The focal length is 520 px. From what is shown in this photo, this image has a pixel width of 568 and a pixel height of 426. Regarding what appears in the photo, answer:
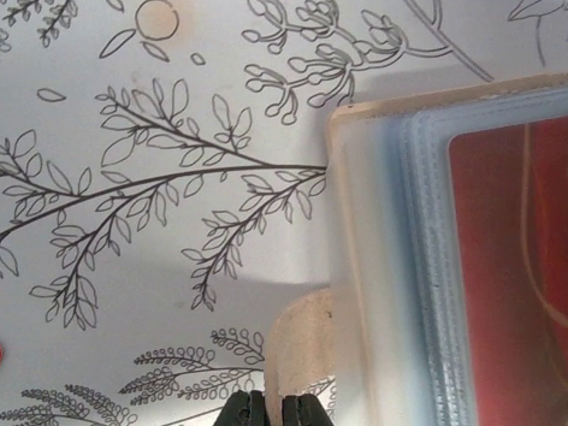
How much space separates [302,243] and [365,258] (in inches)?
0.64

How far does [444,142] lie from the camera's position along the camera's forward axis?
102 mm

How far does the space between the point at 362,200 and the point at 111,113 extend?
57 millimetres

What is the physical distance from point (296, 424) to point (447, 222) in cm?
5.0

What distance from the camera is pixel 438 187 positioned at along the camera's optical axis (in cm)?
10.3

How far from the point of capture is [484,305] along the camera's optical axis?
0.105 m

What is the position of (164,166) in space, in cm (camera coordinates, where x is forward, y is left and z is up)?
(11.5, 2.7, 1.0)

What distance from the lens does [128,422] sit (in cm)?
11.7

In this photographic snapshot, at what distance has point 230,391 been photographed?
0.121 m

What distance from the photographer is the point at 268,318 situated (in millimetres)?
122

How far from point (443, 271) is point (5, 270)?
9.2 cm

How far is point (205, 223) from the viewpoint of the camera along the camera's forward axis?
118mm

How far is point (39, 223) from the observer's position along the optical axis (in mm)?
110

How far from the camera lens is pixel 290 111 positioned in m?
0.120

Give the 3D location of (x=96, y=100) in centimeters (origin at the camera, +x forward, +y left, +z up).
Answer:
(11.1, 4.0, 2.4)

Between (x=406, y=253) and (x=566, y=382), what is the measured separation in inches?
1.73

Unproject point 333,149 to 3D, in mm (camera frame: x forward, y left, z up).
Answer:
(122, -11, 14)

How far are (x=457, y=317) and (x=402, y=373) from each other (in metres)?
0.018
